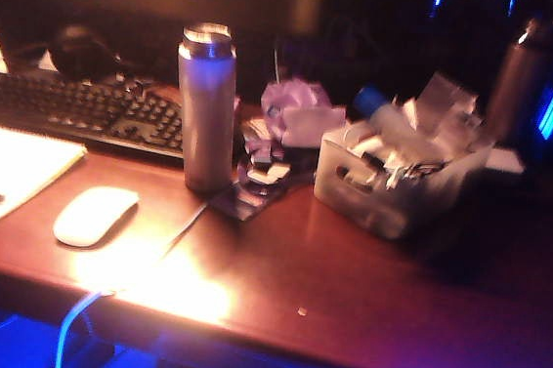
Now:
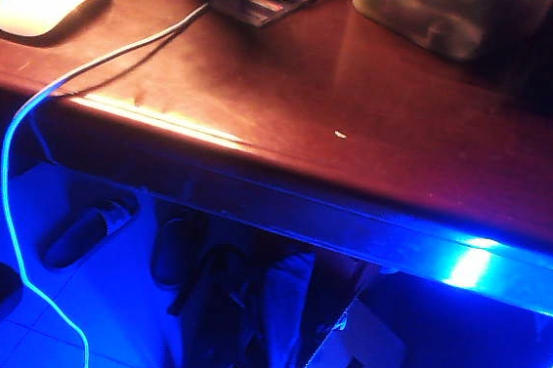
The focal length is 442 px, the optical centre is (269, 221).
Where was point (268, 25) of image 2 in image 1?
[251, 219]
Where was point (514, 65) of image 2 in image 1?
[433, 240]
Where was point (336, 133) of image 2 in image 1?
[299, 312]
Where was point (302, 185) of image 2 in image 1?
[274, 355]
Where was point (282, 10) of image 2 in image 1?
[262, 204]
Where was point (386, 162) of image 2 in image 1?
[333, 334]
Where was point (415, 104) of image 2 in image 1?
[357, 282]
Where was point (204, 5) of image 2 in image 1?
[205, 204]
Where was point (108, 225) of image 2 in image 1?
[116, 347]
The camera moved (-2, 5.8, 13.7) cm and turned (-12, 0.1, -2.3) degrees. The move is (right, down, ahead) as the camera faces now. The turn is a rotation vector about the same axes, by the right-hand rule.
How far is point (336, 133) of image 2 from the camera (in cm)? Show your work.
In image 1: (299, 312)
Lens distortion: small
With the camera's turn undone = (299, 312) rotated by (12, -0.1, 2.3) degrees = (296, 219)
Parallax in y = 219 - 133 = 86 px
Pixels from centre = 219 - 221 = -2 px
Depth = (focal length · move down - pixels from centre · move ahead) / parallax = (442 · 5.8 - (-2) · 13.7) / 86 = (2563.6 - (-27.4)) / 86 = 2591 / 86 = 30.1 cm
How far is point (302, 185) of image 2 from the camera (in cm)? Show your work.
In image 1: (274, 355)
Lens distortion: small
With the camera's turn undone = (274, 355) rotated by (12, -0.1, 2.3) degrees = (270, 259)
Parallax in y = 259 - 185 = 74 px
Pixels from centre = 259 - 221 = 38 px
Depth = (focal length · move down - pixels from centre · move ahead) / parallax = (442 · 5.8 - 38 · 13.7) / 74 = (2563.6 - 520.6) / 74 = 2043 / 74 = 27.6 cm
